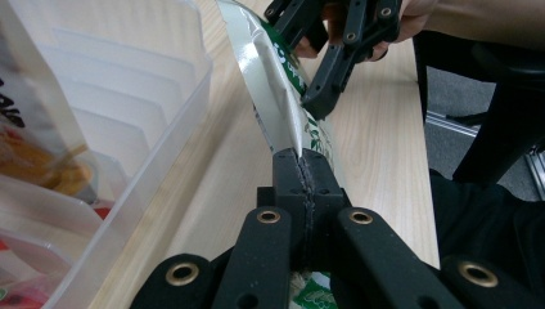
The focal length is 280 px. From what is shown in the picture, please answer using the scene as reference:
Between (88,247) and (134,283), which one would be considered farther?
(134,283)

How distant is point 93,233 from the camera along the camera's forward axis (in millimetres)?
170

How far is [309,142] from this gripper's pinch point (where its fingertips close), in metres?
0.03

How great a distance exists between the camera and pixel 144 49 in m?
0.26

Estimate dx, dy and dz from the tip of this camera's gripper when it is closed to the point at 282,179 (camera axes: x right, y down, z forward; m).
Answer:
(-0.007, 0.000, -0.026)

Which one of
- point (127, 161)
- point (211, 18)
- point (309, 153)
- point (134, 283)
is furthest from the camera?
point (211, 18)

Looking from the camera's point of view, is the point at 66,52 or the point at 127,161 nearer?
the point at 127,161

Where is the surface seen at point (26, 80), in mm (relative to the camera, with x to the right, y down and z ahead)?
(-92, -28, 103)

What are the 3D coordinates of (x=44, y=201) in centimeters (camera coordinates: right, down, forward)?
(-12.4, 2.5, 15.0)

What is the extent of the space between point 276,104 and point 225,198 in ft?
0.38

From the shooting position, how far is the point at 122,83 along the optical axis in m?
0.27

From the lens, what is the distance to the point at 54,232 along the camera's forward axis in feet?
0.59

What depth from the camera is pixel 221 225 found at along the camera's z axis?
0.674 ft

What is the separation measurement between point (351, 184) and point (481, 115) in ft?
4.73

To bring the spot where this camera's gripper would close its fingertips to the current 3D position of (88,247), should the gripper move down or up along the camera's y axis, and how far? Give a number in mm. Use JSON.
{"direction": "down", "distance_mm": 38}

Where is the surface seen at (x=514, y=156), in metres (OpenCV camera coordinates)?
(0.339, 0.002, 0.388)

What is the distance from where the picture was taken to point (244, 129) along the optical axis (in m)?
0.27

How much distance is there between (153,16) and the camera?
9.29 inches

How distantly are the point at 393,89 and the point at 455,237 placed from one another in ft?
0.59

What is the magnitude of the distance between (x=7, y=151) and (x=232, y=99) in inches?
7.51

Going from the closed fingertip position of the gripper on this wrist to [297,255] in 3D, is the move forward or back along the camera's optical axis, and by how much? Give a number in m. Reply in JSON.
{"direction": "back", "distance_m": 0.033}

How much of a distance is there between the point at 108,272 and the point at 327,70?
0.19 m

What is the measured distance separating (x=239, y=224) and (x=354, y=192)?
0.10 m

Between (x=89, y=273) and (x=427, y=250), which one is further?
(x=427, y=250)

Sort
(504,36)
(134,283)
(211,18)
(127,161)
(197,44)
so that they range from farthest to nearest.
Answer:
(211,18) > (504,36) > (197,44) > (127,161) > (134,283)

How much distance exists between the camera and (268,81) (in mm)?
127

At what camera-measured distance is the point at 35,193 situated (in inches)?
5.72
